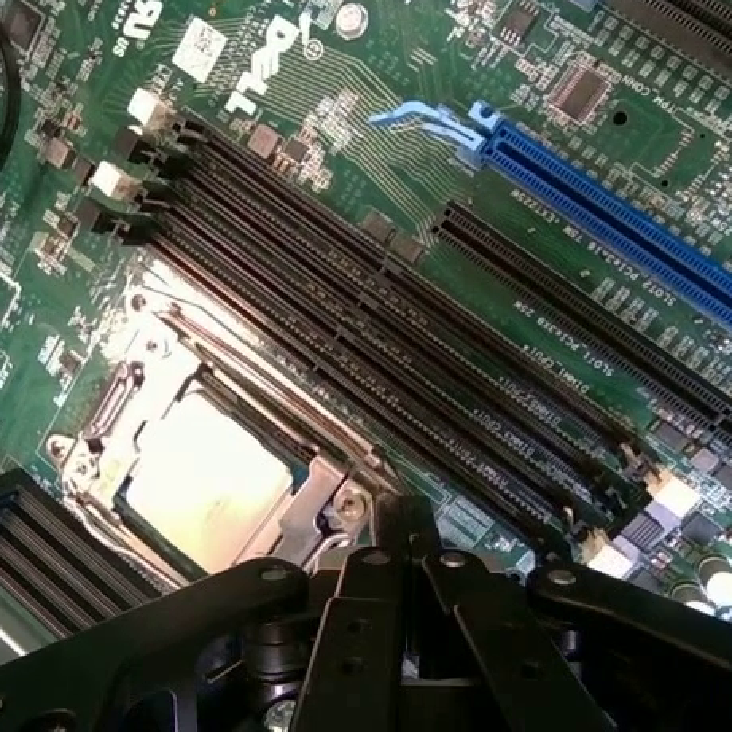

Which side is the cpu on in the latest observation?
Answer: Left
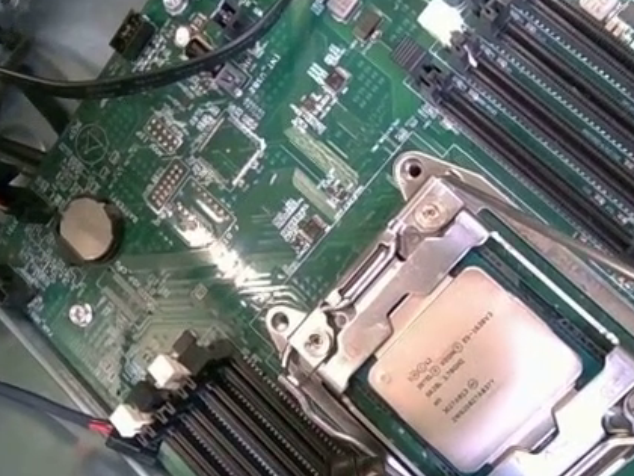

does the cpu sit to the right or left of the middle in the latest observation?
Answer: Right
